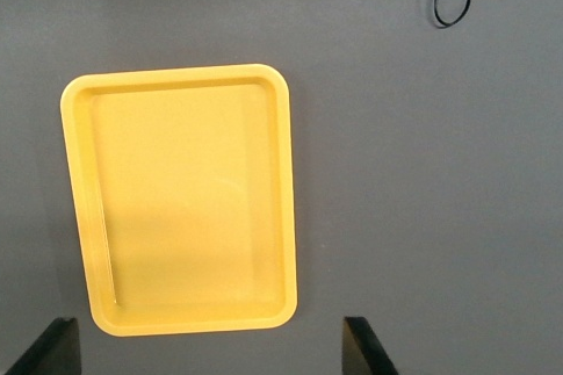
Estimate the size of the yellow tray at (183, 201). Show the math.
Actual size ≈ 33.6 cm
Opposite edges: (173, 70), (188, 333)
Apparent size = sqrt((188 - 173)^2 + (333 - 70)^2) = 263 px
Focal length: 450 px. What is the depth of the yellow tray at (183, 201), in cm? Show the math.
Distance from the camera = focal length * actual size / apparent size = 450 * 33.6 / 263 = 57.5 cm
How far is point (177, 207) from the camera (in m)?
0.57
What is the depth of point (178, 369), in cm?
63.0
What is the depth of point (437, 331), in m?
0.61
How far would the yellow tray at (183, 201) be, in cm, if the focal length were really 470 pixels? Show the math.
Distance from the camera = focal length * actual size / apparent size = 470 * 33.6 / 263 = 60.0 cm
